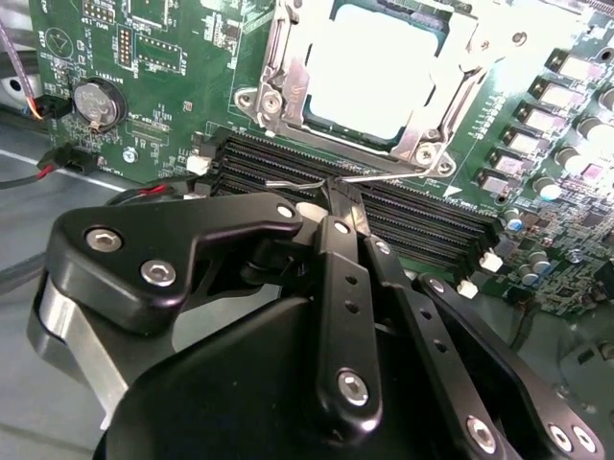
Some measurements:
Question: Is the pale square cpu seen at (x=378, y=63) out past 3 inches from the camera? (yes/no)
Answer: yes

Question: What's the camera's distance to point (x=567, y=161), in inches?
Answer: 6 inches

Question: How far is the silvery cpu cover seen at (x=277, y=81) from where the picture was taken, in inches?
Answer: 6 inches

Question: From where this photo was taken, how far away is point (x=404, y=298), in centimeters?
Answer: 10 centimeters

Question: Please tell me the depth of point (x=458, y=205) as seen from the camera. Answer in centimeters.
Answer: 18 centimeters

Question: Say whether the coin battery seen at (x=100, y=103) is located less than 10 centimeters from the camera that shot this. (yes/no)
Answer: no

